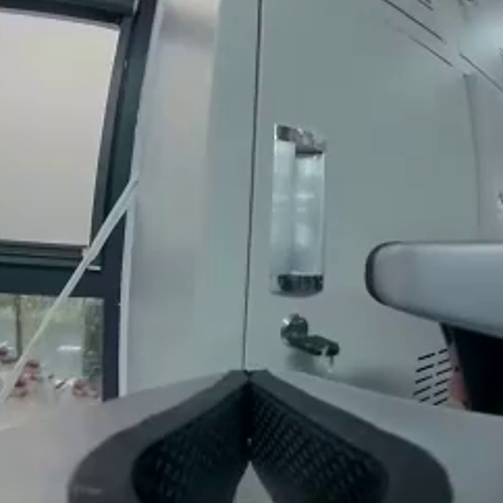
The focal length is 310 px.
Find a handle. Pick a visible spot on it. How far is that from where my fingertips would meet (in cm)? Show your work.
Where the fingertips would meet: at (264, 362), depth ≈ 11.0 cm
Handle: at (294, 210), depth ≈ 19.8 cm
Forward = object depth - fingertip depth = 19.8 - 11.0 = 8.8 cm
Right of the fingertips ≈ 2.5 cm
Down from the fingertips ≈ -5.8 cm
Distance = √(forward² + right² + down²) = √(8.8² + 2.5² + (-5.8)²) = 10.8 cm
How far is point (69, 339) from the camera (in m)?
0.87
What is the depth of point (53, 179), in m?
0.84
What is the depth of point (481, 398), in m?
0.11
